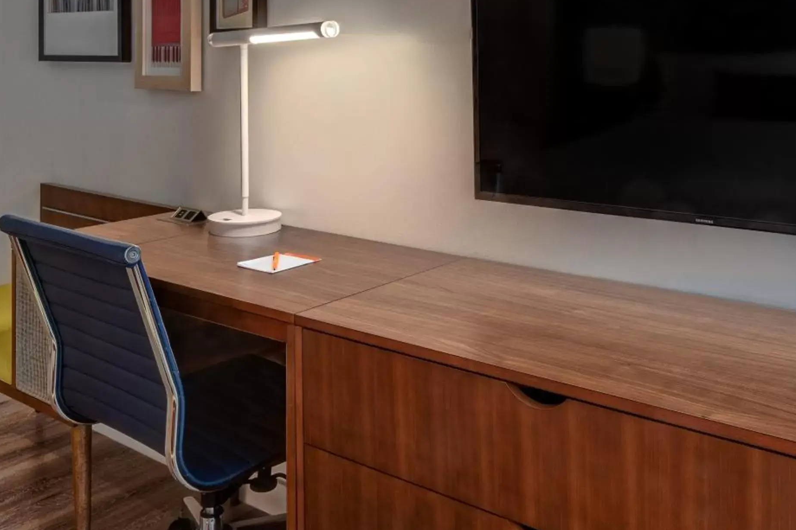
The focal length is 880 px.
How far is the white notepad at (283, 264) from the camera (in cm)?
187.5
